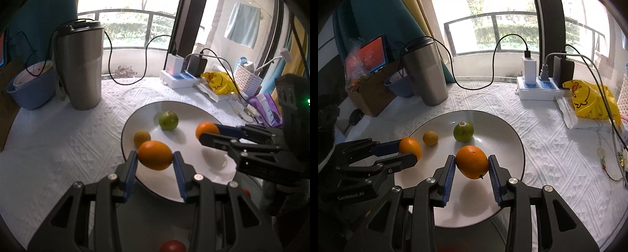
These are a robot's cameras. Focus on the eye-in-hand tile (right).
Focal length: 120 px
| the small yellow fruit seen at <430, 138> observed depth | 182 mm |
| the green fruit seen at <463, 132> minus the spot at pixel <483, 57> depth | -1404 mm |
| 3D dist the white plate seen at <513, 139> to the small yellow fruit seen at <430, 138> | 125 mm |
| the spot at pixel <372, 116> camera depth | 338 mm |
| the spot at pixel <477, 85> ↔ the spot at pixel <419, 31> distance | 235 mm |
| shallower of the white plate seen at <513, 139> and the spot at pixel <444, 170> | the spot at pixel <444, 170> |
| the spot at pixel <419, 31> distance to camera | 221 mm |
